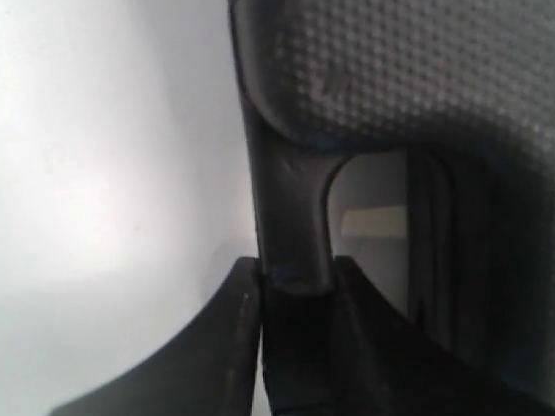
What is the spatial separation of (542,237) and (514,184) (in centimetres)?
1.0

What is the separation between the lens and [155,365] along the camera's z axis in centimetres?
7.2

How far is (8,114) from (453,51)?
0.349ft

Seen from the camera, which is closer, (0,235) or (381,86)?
(381,86)

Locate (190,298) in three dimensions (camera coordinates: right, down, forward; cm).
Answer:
(-2.5, 2.6, 14.5)

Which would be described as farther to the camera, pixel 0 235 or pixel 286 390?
pixel 0 235

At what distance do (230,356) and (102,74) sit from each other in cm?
8.1

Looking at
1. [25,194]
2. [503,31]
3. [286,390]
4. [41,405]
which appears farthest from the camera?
[41,405]

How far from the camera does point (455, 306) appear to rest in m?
0.106

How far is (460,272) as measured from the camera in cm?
10.0

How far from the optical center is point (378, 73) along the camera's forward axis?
69 mm

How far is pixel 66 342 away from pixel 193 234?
0.049m

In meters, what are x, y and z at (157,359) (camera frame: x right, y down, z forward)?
(-0.018, 0.022, 0.074)

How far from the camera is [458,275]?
102mm

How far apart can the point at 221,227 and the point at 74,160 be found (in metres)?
0.042

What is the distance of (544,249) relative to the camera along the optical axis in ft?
0.269

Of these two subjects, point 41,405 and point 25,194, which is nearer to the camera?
point 25,194

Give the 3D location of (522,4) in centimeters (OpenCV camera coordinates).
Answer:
(3.4, -2.8, 6.7)

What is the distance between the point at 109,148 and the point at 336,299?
2.77 inches

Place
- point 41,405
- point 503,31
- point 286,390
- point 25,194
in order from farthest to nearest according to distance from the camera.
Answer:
1. point 41,405
2. point 25,194
3. point 286,390
4. point 503,31

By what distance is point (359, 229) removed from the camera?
0.462 ft

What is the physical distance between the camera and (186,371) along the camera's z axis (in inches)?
2.74

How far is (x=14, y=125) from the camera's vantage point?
0.408 ft
